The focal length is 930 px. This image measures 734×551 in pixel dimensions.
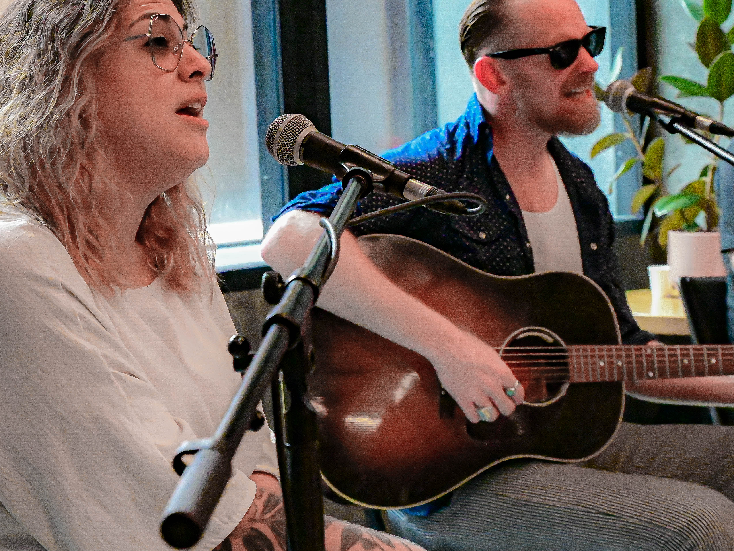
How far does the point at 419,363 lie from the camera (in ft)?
5.84

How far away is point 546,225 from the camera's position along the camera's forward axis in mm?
2059

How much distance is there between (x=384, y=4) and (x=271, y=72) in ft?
2.24

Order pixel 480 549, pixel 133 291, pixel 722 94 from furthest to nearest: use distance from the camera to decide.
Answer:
pixel 722 94, pixel 480 549, pixel 133 291

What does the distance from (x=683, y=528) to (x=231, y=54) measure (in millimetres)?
1908

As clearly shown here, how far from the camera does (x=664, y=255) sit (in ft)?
13.0

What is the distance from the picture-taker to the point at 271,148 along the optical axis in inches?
48.8

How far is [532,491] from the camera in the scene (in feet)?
5.44

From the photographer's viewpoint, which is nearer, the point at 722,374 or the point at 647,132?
the point at 722,374

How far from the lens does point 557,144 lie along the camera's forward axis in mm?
2216

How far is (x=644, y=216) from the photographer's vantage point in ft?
13.4

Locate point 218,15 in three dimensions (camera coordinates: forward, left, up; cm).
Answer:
(276, 44, 77)

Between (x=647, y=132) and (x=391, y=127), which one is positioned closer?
(x=391, y=127)

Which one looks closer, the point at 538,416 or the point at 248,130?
the point at 538,416

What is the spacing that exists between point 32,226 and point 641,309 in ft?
8.05

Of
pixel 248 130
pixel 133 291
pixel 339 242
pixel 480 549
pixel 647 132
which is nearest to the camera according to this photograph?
pixel 339 242

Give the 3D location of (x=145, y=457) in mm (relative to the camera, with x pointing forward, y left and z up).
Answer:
(1095, 253, -208)

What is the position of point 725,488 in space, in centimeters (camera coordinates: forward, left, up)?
(181, -72, -43)

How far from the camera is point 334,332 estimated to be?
180 centimetres

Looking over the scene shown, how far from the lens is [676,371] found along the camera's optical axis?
1.91 meters

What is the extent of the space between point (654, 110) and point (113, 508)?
48.3 inches

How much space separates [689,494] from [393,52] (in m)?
2.14

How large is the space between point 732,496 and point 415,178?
0.90 meters
